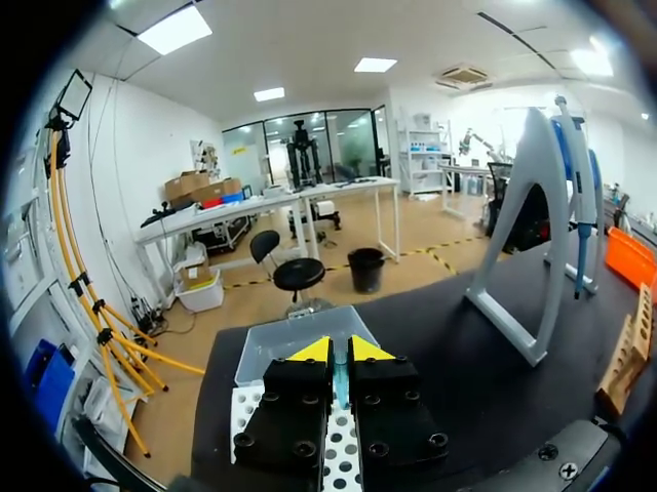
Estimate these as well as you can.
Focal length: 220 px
Query: How far into the scene is the tip box at (239, 413), counting from the camera?
Result: 0.4 feet
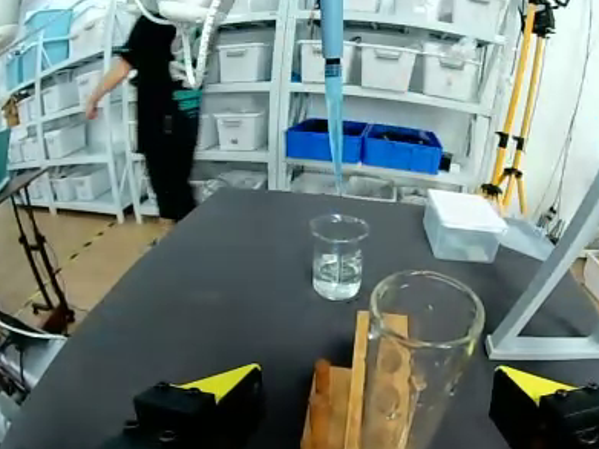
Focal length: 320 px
Query: How far into the scene is the test tube at (409, 359), counting from the camera?
Result: 0.2 feet
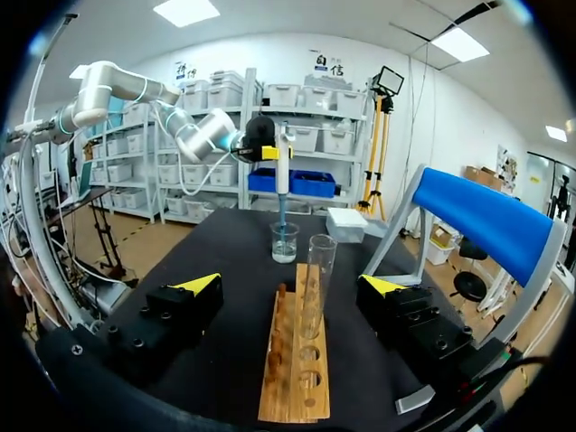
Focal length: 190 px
Query: How far into the scene is the tube at (316, 285), counting from the camera?
Result: 0.5 feet
